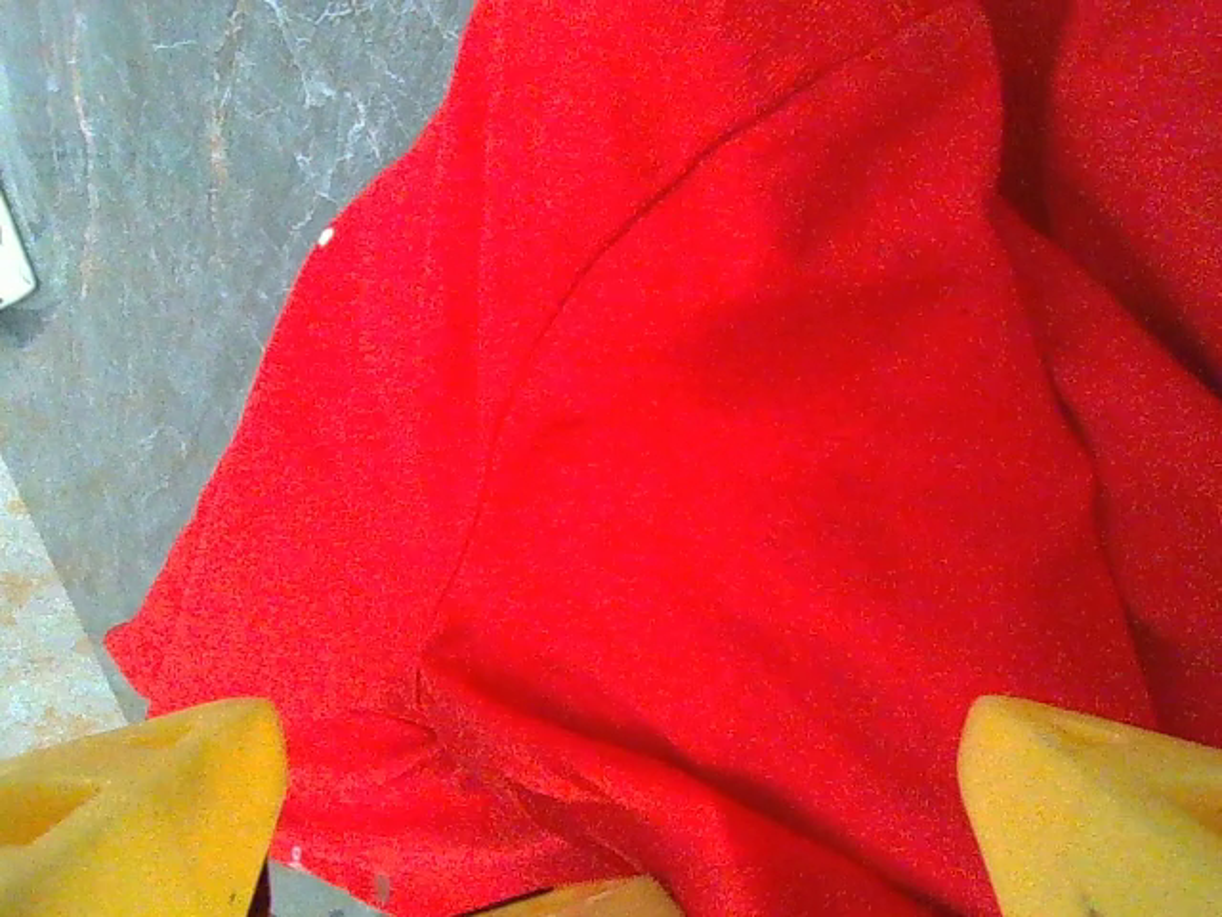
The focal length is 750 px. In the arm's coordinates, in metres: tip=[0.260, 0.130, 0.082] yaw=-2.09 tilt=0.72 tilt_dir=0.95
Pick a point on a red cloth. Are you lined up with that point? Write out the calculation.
Red cloth: at (764, 440)
Going straight down, the gripper lands at: (795, 587)
Gap right in the image ~ -0.008 m
Gap up in the image ~ 0.024 m
Image right, in the arm's axes = (cos(yaw), sin(yaw)) = (cos(-2.09), sin(-2.09)) = (-0.496, -0.868)
Image up, in the arm's axes = (-sin(yaw), cos(yaw)) = (0.868, -0.496)
Move = gap right * image right + gap up * image up = -0.008 * (-0.496, -0.868) + 0.024 * (0.868, -0.496) = (0.025, -0.005) m
Goal = tip + move = (0.260, 0.130) + (0.025, -0.005) = (0.285, 0.125) m
Distance to move = sqrt(0.025**2 + (-0.005)**2) = 0.025 m
Lined up (within 0.02 m)? 0.025 >= 0.02, so no
